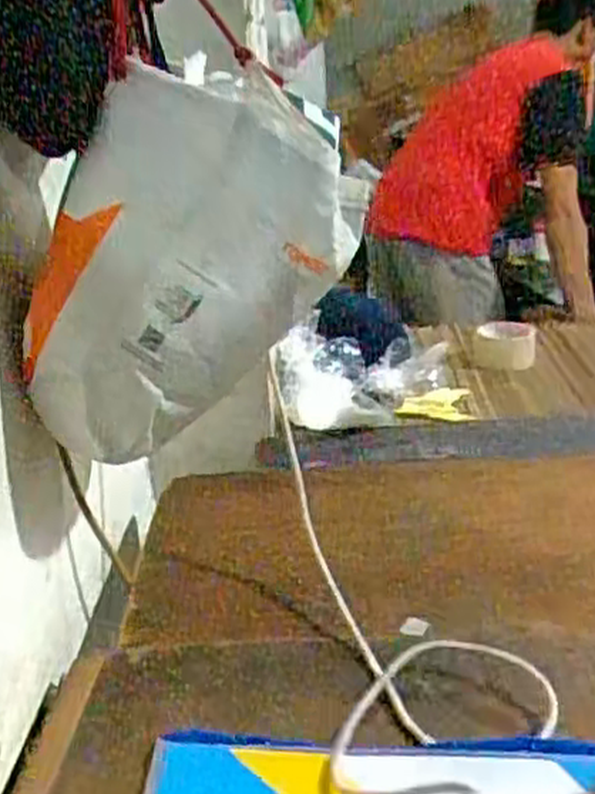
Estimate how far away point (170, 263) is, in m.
0.69
